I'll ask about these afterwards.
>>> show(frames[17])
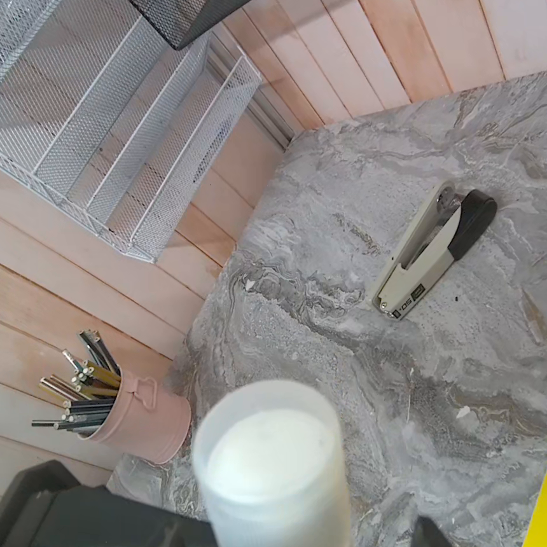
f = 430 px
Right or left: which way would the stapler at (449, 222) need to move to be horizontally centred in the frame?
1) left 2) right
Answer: 1) left
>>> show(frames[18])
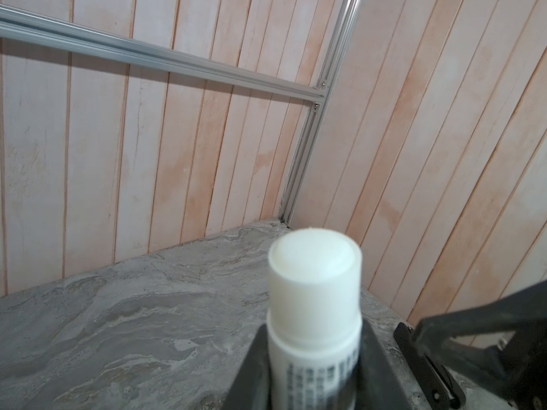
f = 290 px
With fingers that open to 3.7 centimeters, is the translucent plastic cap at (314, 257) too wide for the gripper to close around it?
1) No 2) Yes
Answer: 1) No
